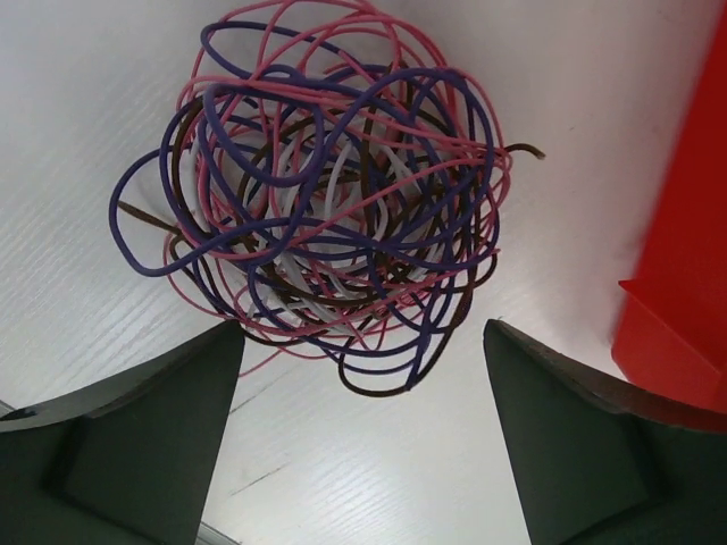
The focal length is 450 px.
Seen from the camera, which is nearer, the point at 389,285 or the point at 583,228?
the point at 389,285

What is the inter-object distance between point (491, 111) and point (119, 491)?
14.3 centimetres

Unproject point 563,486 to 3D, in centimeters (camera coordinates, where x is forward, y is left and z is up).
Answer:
(9.0, -4.3, -4.2)

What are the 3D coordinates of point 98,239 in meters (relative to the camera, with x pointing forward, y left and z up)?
(0.169, 0.097, 0.017)

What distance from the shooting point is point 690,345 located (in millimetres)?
131

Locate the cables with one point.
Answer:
[329, 193]

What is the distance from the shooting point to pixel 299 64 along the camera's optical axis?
0.436 ft

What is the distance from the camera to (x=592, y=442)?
7.8 cm

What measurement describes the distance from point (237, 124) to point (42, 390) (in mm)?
160

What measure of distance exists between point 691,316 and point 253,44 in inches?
6.29

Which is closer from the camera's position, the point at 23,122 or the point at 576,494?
the point at 576,494

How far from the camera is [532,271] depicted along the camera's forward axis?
0.579 feet

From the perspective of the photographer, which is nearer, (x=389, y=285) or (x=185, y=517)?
(x=185, y=517)

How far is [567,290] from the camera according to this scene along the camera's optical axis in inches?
7.11

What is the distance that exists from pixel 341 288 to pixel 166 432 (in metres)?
0.068

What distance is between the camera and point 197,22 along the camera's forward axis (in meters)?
0.136

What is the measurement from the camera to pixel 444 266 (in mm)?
141

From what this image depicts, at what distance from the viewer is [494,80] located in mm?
143
